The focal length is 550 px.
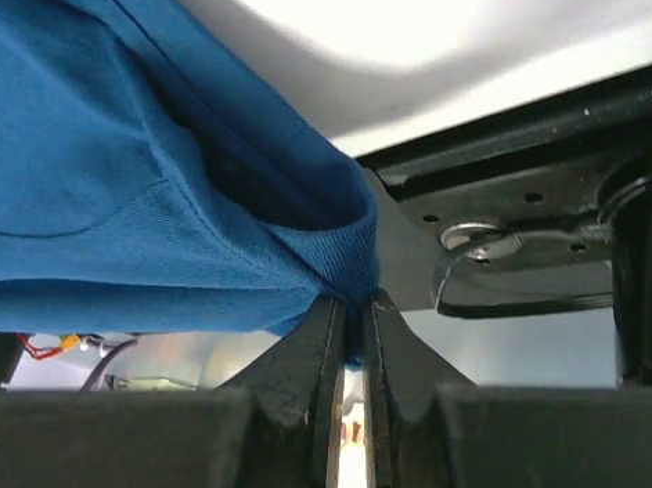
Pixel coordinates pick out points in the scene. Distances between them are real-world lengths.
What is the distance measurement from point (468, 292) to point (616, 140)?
12.2 centimetres

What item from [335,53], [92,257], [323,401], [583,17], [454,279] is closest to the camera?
[323,401]

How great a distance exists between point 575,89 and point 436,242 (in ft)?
0.266

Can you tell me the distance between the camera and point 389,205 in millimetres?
190

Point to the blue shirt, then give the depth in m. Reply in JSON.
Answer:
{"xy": [107, 170], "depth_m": 0.165}

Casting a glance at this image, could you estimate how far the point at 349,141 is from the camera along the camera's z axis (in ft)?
0.581

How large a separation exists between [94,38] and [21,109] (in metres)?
0.042

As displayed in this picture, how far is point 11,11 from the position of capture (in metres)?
0.131

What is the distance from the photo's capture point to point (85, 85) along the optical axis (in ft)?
0.458

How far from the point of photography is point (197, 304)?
197mm

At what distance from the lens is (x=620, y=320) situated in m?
0.131

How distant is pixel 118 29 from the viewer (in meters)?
0.136

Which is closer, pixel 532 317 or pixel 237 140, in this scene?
pixel 237 140

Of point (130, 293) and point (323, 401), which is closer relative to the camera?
point (323, 401)

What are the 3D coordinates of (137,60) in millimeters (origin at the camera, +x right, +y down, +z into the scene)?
(-48, -47, 140)

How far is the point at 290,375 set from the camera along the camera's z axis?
0.272ft

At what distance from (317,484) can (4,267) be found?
19.0 centimetres

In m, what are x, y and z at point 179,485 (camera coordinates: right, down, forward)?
(-0.008, 0.013, 0.031)
